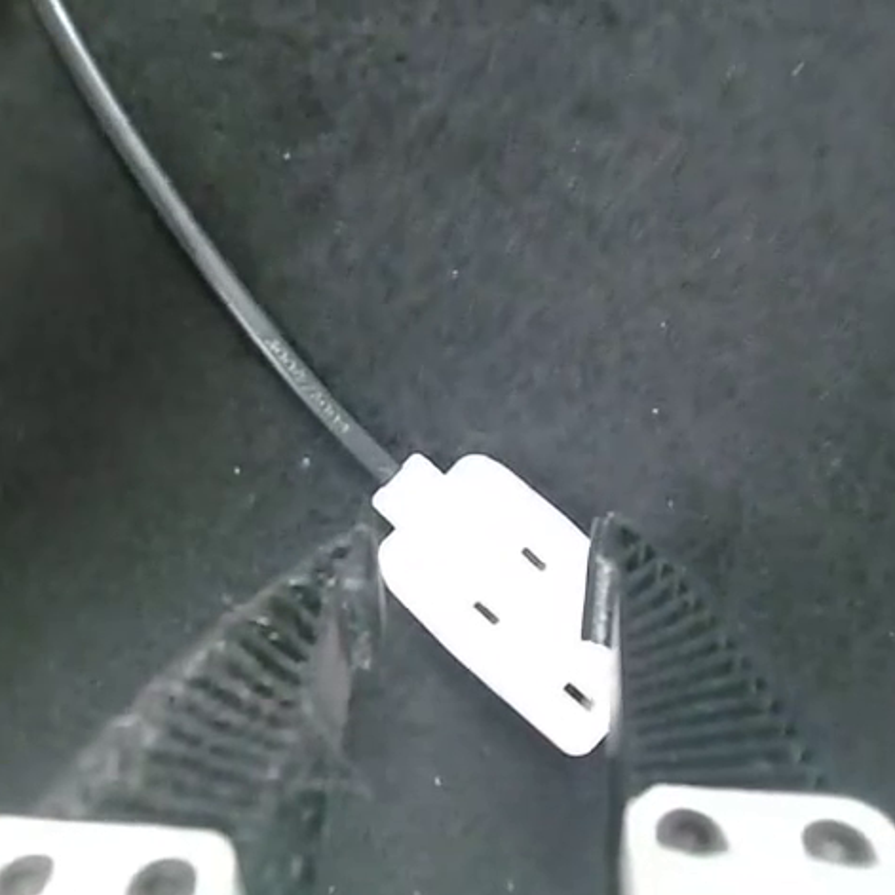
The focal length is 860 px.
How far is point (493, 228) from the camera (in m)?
0.154
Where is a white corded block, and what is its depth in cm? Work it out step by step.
Location: (483, 559)
Opposite edges: (453, 655), (575, 524)
Size in pixels = √((575 − 453)² + (655 − 524)²) = 179 px
True size ≈ 3.2 cm
Distance from the camera = focal length × true size ÷ size in pixels = 860 × 3.2 ÷ 179 = 15.4 cm
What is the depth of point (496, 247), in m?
0.154
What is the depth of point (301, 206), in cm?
14.9
